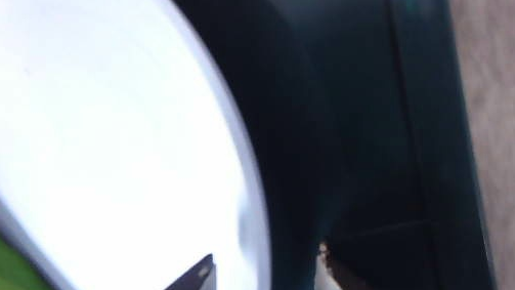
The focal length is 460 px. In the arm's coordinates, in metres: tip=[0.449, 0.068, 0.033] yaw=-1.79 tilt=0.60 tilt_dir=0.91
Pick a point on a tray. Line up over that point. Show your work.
Tray: pixel (383, 137)
Spot straight below the gripper: (282, 258)
Gap right in the picture ≈ 0.028 m
Gap up in the picture ≈ 0.038 m
Picture right, in the arm's axes = (cos(yaw), sin(yaw)) = (cos(-1.79), sin(-1.79)) = (-0.217, -0.976)
Picture up, in the arm's axes = (-sin(yaw), cos(yaw)) = (0.976, -0.217)
Move = gap right · picture right + gap up · picture up = 0.028 · (-0.217, -0.976) + 0.038 · (0.976, -0.217) = (0.031, -0.036) m
Goal = tip + move = (0.449, 0.068) + (0.031, -0.036) = (0.480, 0.032) m
Length of the move = √(0.031² + (-0.036)²) = 0.048 m
Lined up before the move (within 0.02 m)? 0.048 ≥ 0.02, so no
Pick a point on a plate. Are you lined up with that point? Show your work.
Plate: pixel (86, 137)
Spot straight below the gripper: (282, 258)
Gap right in the picture ≈ -0.082 m
Gap up in the picture ≈ 0.034 m
Picture right, in the arm's axes = (cos(yaw), sin(yaw)) = (cos(-1.79), sin(-1.79)) = (-0.217, -0.976)
Picture up, in the arm's axes = (-sin(yaw), cos(yaw)) = (0.976, -0.217)
Move = gap right · picture right + gap up · picture up = -0.082 · (-0.217, -0.976) + 0.034 · (0.976, -0.217) = (0.051, 0.073) m
Goal = tip + move = (0.449, 0.068) + (0.051, 0.073) = (0.500, 0.141) m
Length of the move = √(0.051² + 0.073²) = 0.089 m
Lined up (within 0.02 m)? 0.089 ≥ 0.02, so no
